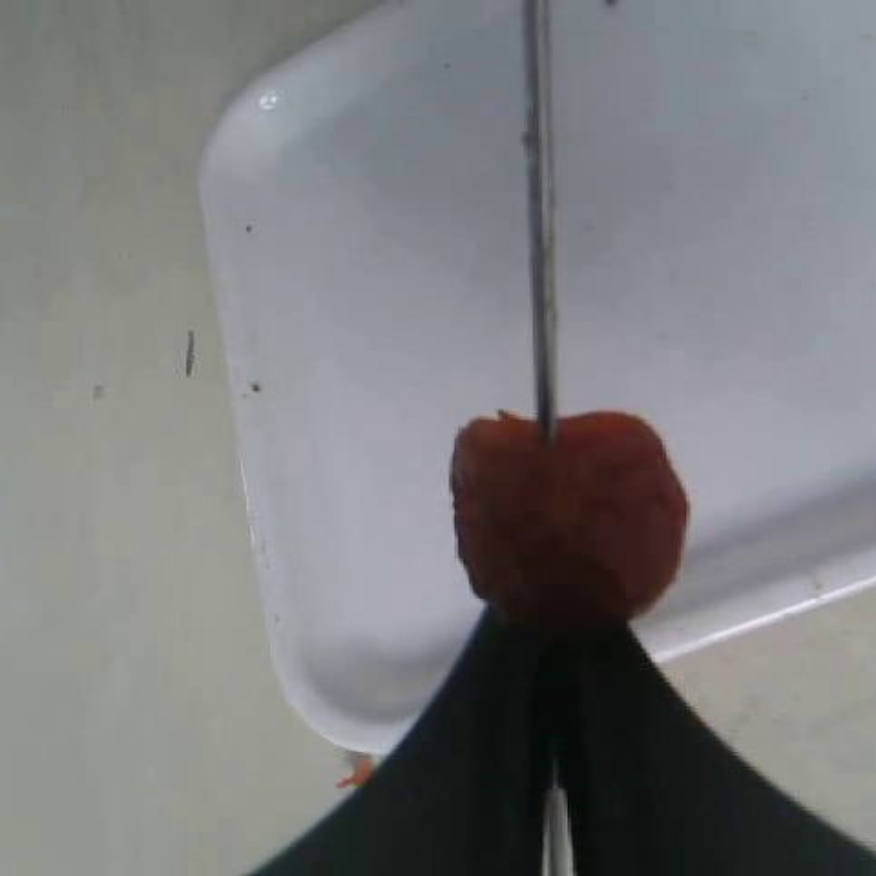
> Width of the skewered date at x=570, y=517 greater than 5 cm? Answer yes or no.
no
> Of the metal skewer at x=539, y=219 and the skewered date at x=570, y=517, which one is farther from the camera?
the metal skewer
